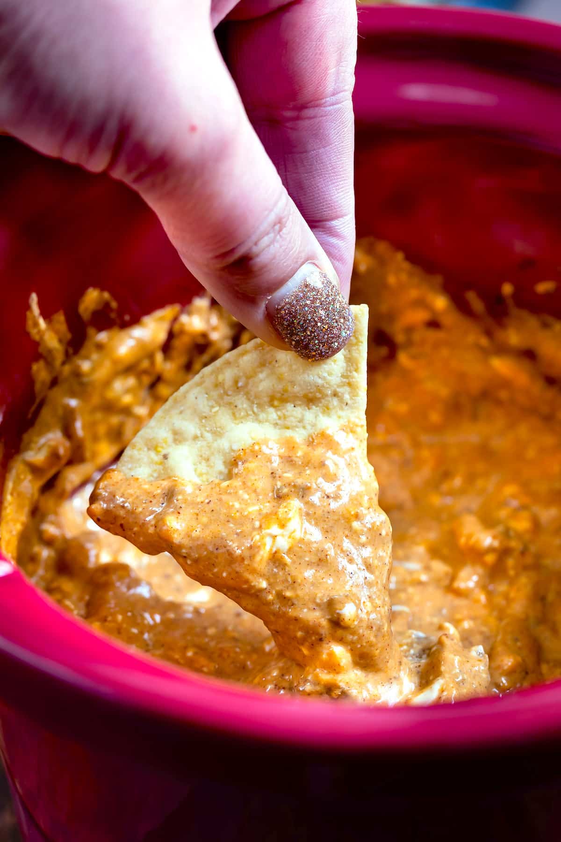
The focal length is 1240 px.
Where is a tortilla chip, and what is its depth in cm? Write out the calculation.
Location: (251, 408)
Edges: (118, 466), (365, 361)
Apparent size = sqrt((365 - 118)^2 + (466 - 361)^2) = 268 px
Physical size: about 4.6 cm
Depth = focal length * physical size / apparent size = 1240 * 4.6 / 268 = 21.3 cm
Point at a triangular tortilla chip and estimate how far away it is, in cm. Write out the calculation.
Location: (268, 500)
Edges: (197, 376), (372, 669)
Apparent size = sqrt((372 - 197)^2 + (669 - 376)^2) = 341 px
Physical size: about 5.5 cm
Depth = focal length * physical size / apparent size = 1240 * 5.5 / 341 = 20.0 cm
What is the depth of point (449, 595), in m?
0.237
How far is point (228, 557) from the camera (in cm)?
19.3
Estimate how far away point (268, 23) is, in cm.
21.7
